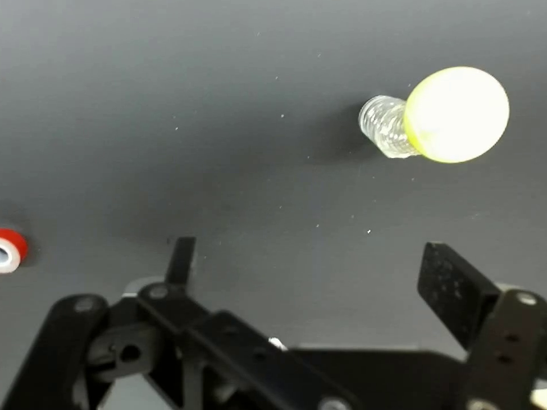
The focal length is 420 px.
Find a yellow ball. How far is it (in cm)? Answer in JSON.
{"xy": [456, 109], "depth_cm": 31.9}
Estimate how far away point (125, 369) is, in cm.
11.2
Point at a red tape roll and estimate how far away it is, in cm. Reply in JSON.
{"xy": [0, 251], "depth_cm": 52.1}
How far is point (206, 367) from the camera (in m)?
0.091
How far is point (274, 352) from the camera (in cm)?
8.7
